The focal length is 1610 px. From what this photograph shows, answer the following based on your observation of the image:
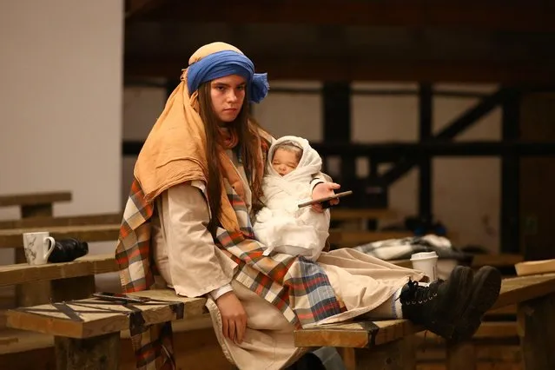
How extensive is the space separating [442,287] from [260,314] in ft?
2.07

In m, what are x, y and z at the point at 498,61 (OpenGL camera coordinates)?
(1.85, 1.03, -13.42)

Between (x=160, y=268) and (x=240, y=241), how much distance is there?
0.93 ft

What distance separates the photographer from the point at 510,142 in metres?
13.1

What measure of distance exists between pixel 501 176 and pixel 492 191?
41cm

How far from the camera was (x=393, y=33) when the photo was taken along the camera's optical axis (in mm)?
12562

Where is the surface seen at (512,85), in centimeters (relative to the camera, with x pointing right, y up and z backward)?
(201, 85, -1374)

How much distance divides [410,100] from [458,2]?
6.22 ft

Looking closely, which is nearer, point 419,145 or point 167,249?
point 167,249

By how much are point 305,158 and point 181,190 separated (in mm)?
552

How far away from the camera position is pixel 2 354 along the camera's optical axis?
5485 mm

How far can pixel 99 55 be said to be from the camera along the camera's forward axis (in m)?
9.27

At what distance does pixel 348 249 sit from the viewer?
5368 millimetres

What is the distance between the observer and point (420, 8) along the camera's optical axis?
11.8 metres

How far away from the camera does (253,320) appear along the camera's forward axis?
4944mm

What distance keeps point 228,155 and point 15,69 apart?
4113 millimetres

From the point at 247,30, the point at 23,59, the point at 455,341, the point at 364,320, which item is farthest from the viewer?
the point at 247,30

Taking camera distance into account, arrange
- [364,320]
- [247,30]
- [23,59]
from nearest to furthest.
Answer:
[364,320], [23,59], [247,30]

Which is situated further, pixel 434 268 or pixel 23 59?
pixel 23 59

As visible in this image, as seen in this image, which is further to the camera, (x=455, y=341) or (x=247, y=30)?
(x=247, y=30)

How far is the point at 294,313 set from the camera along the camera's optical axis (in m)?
4.88

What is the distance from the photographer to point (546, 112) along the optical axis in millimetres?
14118

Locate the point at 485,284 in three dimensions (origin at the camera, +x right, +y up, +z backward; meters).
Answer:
(0.60, -0.29, -4.63)
